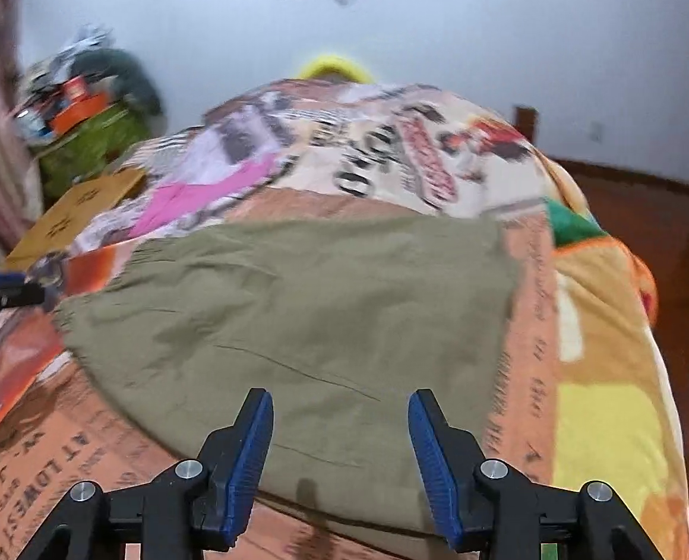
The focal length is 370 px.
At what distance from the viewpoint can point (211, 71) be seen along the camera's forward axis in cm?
144.5

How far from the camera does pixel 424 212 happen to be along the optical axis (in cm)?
44.3

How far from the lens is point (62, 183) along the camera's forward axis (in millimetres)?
1373

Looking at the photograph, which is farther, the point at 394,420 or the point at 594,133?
the point at 594,133

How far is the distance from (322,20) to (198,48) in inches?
23.08

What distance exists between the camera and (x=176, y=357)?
9.15 inches

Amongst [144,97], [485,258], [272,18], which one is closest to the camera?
[485,258]

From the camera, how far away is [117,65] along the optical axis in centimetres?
126.1

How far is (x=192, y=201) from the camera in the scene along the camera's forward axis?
0.581 meters

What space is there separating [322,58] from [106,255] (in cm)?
133.8

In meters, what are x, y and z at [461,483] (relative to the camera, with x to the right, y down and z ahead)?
(0.027, 0.045, 0.071)

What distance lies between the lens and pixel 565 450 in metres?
0.219

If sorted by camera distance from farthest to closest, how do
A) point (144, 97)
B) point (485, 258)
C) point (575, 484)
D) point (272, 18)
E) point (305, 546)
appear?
point (144, 97) → point (272, 18) → point (485, 258) → point (575, 484) → point (305, 546)

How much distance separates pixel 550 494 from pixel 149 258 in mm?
400

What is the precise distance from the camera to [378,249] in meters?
0.350

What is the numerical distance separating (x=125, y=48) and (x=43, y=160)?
26.97 inches

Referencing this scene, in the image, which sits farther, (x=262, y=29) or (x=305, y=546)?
(x=262, y=29)

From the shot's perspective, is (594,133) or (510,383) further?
(594,133)

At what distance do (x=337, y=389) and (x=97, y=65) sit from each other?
1.875 metres

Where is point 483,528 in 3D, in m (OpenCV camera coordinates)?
(0.029, 0.050, 0.058)

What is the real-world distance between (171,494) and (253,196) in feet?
1.514

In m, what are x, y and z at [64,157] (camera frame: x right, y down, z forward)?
(-1.293, -0.606, 1.272)

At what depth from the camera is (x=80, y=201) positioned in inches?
30.75
